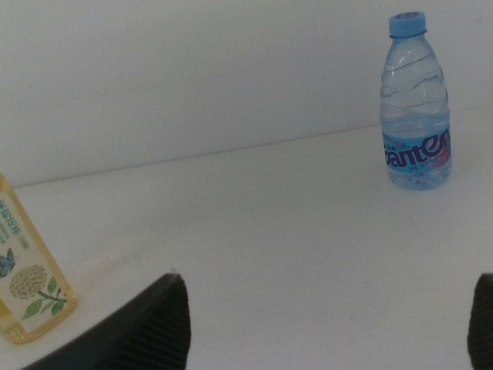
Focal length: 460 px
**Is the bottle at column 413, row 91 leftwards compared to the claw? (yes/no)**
No.

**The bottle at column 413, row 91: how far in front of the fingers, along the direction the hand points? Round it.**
0.33 metres.

